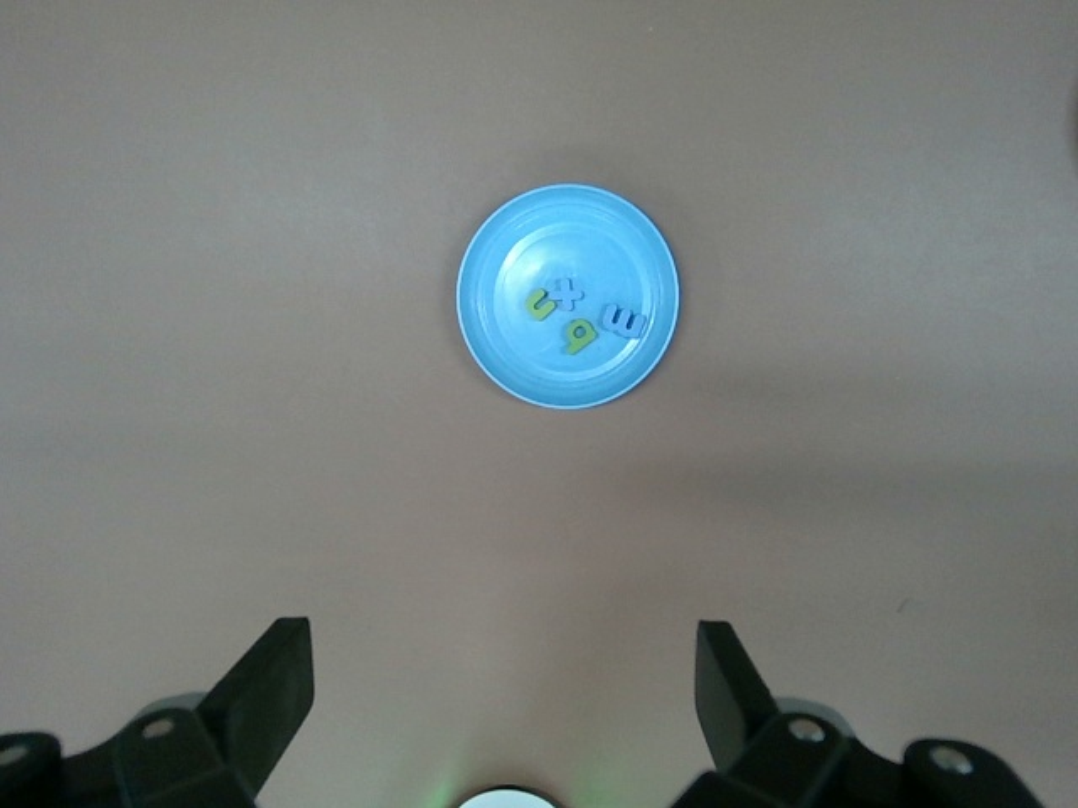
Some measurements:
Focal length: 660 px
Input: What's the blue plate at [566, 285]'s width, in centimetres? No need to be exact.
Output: 20 cm.
